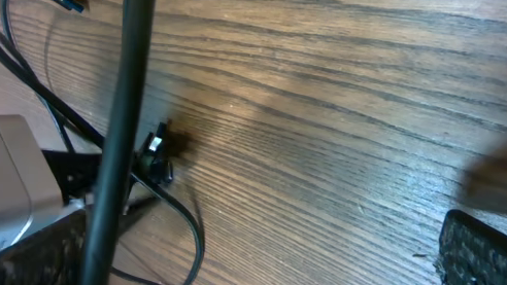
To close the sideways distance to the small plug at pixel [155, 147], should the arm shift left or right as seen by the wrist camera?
Left
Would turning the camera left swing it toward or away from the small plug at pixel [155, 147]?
Toward
